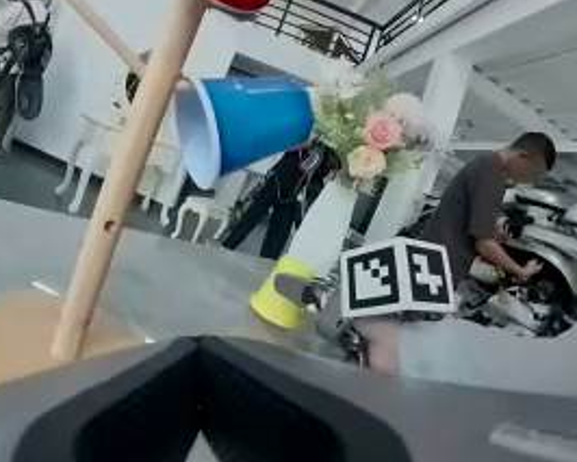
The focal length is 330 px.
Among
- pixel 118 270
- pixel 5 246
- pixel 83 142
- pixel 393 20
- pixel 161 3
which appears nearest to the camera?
pixel 5 246

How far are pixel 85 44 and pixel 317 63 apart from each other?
3264mm

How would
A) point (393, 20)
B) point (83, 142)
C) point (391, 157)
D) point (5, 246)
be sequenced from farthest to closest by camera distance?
point (393, 20), point (83, 142), point (391, 157), point (5, 246)

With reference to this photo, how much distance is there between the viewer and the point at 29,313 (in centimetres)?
21.2

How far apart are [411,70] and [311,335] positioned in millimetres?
3434

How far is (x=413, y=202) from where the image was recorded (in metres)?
2.690

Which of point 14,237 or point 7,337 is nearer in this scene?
point 7,337

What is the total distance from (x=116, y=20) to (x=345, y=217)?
3.645 meters

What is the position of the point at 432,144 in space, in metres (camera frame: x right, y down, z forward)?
(0.207, -0.115, 0.459)

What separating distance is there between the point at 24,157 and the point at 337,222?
3727 mm

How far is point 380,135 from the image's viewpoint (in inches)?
14.72

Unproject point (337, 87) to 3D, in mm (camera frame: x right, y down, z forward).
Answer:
(70, -184, 413)

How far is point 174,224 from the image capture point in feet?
10.345

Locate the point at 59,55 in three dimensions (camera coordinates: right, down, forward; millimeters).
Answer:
(-2471, -1951, 2688)

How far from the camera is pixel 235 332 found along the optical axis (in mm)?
387

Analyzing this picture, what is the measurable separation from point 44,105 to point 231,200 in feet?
10.602

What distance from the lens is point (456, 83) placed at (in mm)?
2583

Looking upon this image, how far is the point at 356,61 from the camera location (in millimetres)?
5070

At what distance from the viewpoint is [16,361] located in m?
0.169

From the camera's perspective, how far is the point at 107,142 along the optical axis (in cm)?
214.6

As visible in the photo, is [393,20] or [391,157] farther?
[393,20]

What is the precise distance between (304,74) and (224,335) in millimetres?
4833

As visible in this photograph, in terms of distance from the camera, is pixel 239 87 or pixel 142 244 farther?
pixel 142 244
